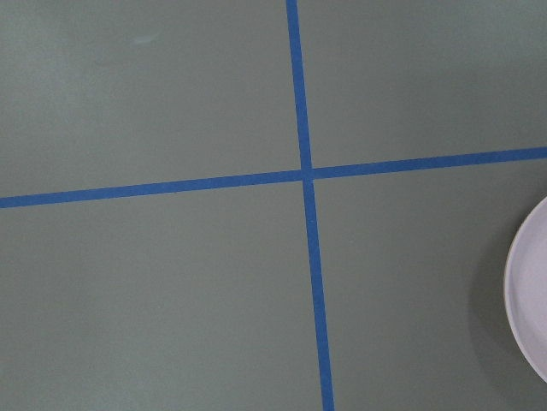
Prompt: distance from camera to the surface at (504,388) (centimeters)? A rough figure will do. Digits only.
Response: 34

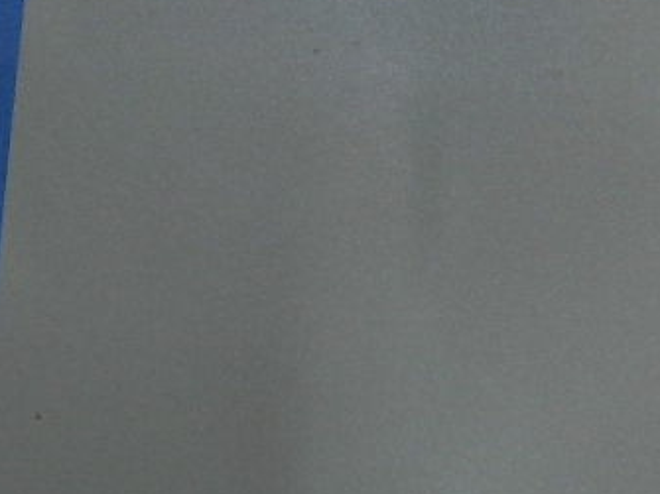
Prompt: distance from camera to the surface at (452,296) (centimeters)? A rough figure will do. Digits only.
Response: 26

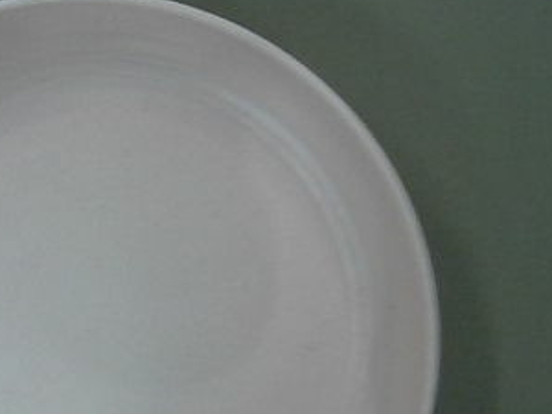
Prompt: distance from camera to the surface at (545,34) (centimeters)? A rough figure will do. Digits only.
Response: 25

